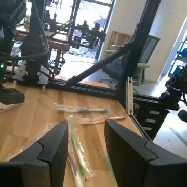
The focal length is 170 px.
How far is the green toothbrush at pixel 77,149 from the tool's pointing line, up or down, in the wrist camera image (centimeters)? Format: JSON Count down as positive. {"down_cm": 18.5}
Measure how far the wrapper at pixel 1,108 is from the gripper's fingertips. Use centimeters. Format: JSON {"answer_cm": 40.2}
